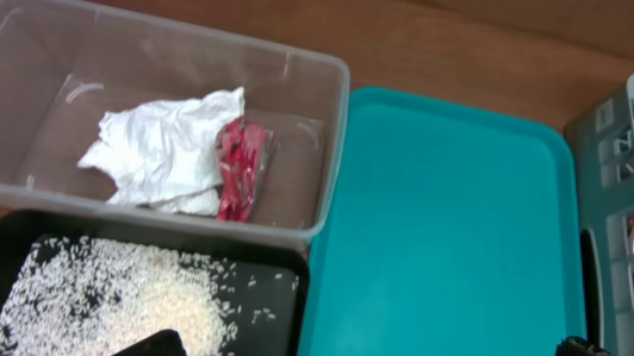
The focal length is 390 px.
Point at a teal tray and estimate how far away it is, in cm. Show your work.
Pixel: (454, 238)
Edge pixels: (312, 255), (582, 292)
Size in pixels = sqrt((582 - 312)^2 + (292 - 255)^2) = 273 px
Physical size: about 30.2 cm
Distance from the camera = focal length * physical size / size in pixels = 390 * 30.2 / 273 = 43.1 cm
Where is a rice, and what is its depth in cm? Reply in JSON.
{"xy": [119, 322], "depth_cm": 34.8}
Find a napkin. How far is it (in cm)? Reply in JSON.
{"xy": [162, 150], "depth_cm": 37.2}
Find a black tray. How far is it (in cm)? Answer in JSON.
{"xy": [268, 322], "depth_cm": 37.3}
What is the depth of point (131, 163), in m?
0.377
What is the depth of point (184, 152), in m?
0.379
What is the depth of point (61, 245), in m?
0.362
